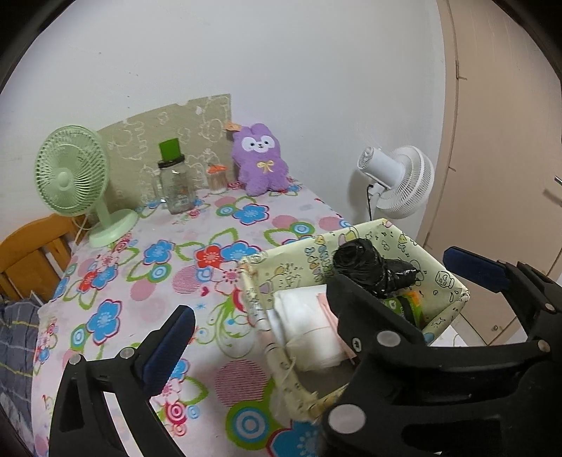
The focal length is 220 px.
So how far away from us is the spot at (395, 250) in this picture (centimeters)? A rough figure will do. ~25 cm
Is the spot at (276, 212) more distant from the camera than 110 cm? No
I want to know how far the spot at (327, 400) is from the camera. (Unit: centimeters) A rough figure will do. ~10 cm
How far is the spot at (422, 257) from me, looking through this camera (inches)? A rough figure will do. ~8 in
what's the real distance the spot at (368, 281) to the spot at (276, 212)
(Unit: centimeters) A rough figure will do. ~32 cm
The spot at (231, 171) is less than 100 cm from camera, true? Yes
